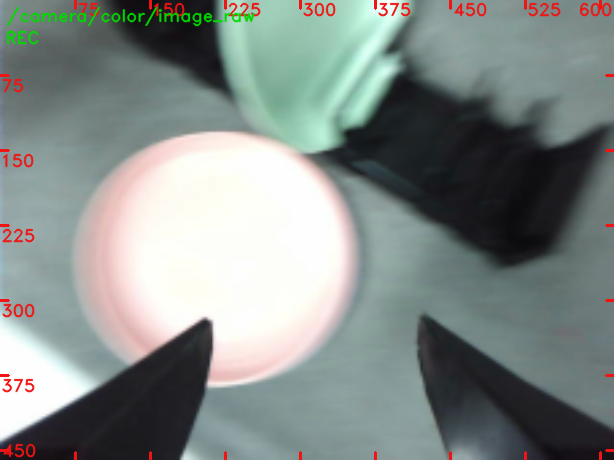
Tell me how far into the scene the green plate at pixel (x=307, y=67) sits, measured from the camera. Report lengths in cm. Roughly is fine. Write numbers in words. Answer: Thirty-four centimetres
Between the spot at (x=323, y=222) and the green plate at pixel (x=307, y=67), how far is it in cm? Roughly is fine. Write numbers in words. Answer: Thirteen centimetres
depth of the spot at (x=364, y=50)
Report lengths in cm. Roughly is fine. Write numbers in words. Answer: Thirty-nine centimetres
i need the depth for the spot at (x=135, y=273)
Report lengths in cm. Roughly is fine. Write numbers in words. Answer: Thirty-six centimetres
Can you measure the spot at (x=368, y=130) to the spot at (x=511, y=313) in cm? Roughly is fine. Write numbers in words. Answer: Twenty centimetres
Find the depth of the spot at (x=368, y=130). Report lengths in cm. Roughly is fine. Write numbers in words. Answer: Thirty-eight centimetres
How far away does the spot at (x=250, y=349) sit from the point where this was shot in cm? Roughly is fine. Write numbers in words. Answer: Thirty-four centimetres
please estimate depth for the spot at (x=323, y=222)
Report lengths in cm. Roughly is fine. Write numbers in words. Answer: Thirty-seven centimetres
